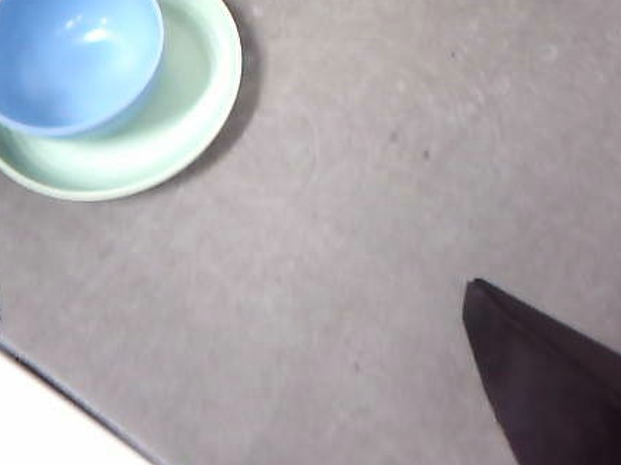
Q1. Suppose the planner mirrors the frame horizontally. Which side, right or left, holds the green plate located at <116, 161>?
A1. right

Q2. Is it true that the part of the green plate located at <116, 161> is anywhere but the right half of the image?
A2. yes

